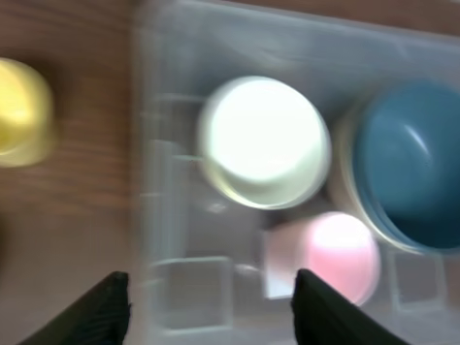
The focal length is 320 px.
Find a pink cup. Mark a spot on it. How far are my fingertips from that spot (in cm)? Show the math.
Where the fingertips would meet: pixel (200, 286), depth ≈ 9.5 cm
Pink cup: pixel (325, 243), depth ≈ 26.5 cm
Forward = object depth - fingertip depth = 26.5 - 9.5 = 17.0 cm
Right of the fingertips ≈ 10.3 cm
Down from the fingertips ≈ 2.4 cm
Distance = √(forward² + right² + down²) = √(17.0² + 10.3² + 2.4²) = 20.0 cm
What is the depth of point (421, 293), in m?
0.38
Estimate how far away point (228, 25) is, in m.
0.24
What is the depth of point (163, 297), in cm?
30.7
